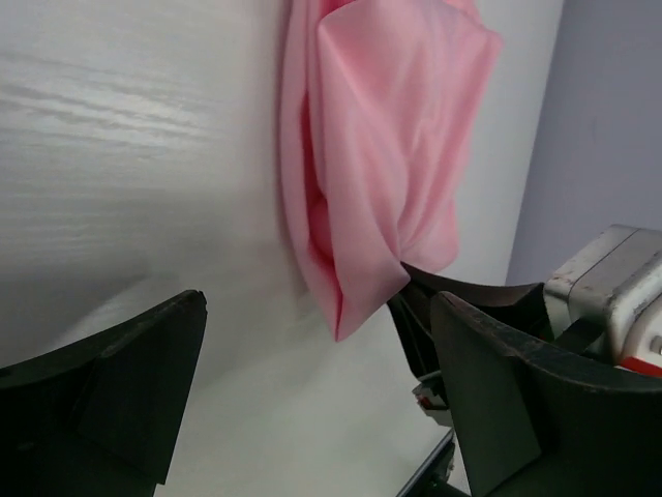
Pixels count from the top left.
### How far into the scene is the pink t-shirt at pixel column 383, row 135, counting from the camera? If it isn't there, say can't see it.
8.9 inches

### Would you say the surface at column 463, row 33 sits under 15 inches away from the camera? (Y/N)
Y

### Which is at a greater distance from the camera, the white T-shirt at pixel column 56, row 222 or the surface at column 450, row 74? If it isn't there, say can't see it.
can't see it

### Say the depth of the surface at column 417, row 199.
11.2 inches

